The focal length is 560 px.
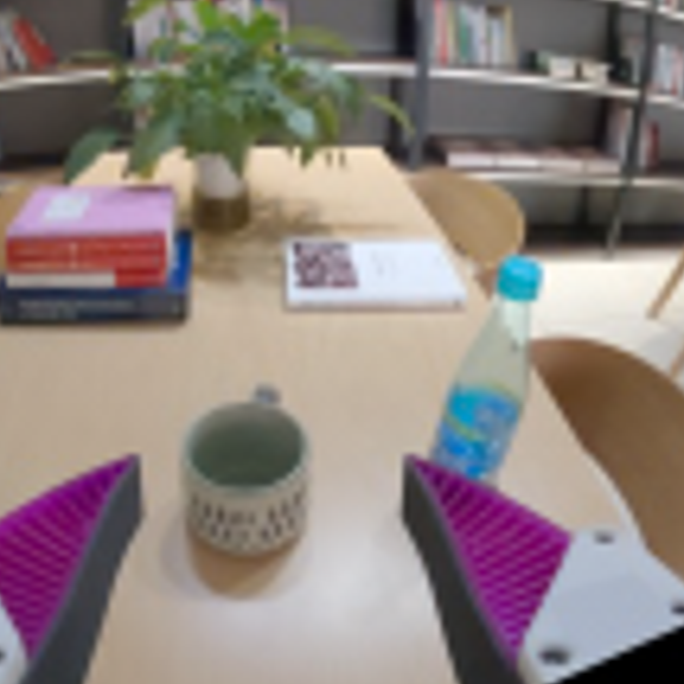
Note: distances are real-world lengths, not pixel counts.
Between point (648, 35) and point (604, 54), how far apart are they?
0.36 metres

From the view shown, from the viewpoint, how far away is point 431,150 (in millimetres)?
2285

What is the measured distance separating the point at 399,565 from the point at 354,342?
301 millimetres

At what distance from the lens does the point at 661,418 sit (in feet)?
2.11

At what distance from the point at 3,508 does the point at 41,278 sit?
30.9 cm

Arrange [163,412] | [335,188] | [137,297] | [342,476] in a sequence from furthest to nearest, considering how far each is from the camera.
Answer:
1. [335,188]
2. [137,297]
3. [163,412]
4. [342,476]

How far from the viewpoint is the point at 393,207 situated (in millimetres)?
994

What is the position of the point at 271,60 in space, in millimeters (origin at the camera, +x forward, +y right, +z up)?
(776, -101, 429)

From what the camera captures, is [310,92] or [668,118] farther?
[668,118]

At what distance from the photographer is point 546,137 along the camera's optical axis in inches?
96.87

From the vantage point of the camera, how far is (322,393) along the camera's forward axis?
1.939 feet

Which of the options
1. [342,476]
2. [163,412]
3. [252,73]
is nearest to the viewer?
[342,476]

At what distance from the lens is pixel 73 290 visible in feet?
2.04

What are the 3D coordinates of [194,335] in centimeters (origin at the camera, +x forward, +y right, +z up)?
(65.0, -17.3, 0.5)

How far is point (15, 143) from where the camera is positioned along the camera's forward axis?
2.03 meters

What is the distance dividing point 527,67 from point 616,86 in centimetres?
42.6

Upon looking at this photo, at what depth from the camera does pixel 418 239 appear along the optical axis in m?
0.89

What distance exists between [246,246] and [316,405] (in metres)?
0.36

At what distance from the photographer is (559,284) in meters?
2.28

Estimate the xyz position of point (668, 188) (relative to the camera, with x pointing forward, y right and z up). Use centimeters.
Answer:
(273.2, 191.8, 77.7)

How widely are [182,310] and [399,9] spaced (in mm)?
1888

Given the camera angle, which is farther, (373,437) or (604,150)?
(604,150)

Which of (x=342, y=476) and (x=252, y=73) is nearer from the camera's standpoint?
(x=342, y=476)
